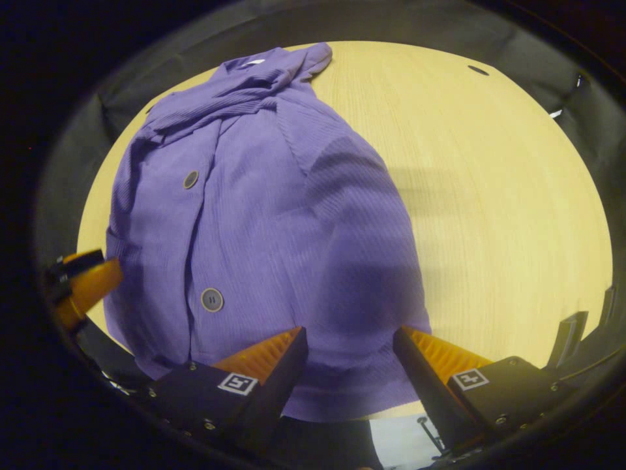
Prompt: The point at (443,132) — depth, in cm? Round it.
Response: 16 centimeters

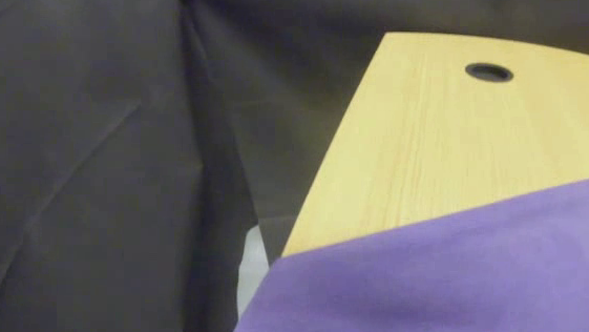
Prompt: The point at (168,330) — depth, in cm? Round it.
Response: 65 centimeters

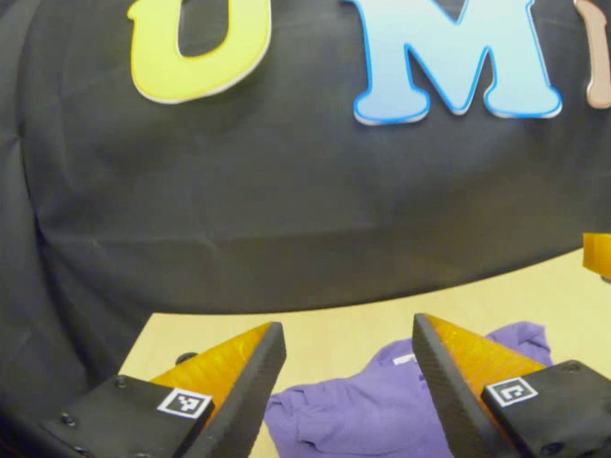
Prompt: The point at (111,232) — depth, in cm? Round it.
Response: 60 centimeters

